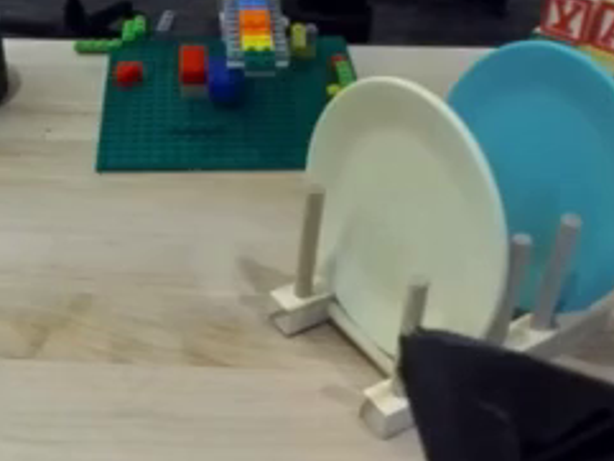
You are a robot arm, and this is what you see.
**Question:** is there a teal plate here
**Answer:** yes

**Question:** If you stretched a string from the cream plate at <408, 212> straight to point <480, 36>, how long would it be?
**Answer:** Around 239.1 centimeters.

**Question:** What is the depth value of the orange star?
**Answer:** This photo doesn't show any orange star.

